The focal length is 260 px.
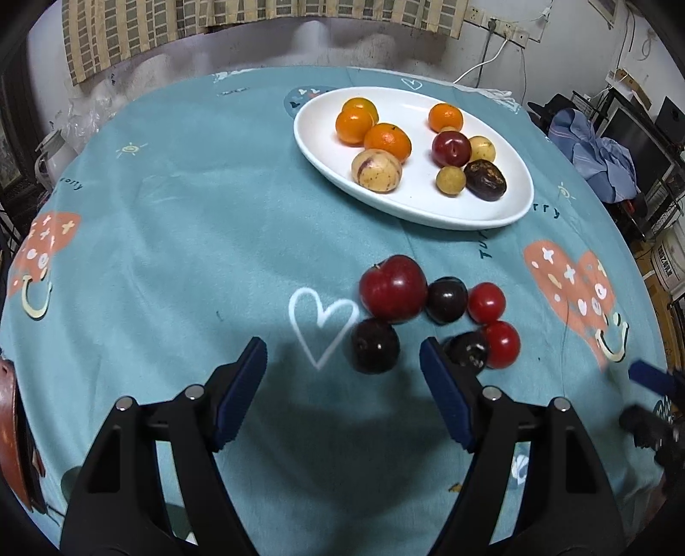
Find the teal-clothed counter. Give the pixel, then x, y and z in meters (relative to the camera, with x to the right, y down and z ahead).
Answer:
(171, 240), at (-0.132, -0.025, 0.173)

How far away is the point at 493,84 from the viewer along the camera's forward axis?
77.9 centimetres

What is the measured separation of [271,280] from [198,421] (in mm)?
114

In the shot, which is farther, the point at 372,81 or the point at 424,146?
the point at 372,81

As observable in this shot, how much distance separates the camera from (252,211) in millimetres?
194

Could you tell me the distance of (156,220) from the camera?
18.0cm

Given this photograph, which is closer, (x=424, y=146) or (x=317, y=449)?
(x=317, y=449)

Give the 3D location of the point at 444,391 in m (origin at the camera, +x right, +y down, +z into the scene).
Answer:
(0.037, 0.044, 0.084)

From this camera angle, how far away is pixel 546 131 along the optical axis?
2.458 ft

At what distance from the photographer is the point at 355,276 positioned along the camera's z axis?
6.84 inches

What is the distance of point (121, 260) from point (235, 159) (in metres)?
0.142

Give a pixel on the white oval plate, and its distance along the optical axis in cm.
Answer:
(505, 216), 18.6 cm

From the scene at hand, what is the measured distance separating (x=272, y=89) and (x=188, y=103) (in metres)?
0.138

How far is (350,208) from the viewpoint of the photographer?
7.96 inches

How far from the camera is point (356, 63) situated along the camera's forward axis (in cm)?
75.2

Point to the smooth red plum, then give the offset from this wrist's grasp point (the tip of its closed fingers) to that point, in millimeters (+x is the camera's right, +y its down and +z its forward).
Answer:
[393,289], offset (27, -26, 7)

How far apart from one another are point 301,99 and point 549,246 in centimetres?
35.1

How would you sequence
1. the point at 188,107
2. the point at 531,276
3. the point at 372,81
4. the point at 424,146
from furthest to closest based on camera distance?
the point at 372,81
the point at 188,107
the point at 424,146
the point at 531,276

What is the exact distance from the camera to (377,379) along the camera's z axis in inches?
5.55

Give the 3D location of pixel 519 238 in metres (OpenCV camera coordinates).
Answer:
(0.174, -0.032, 0.215)
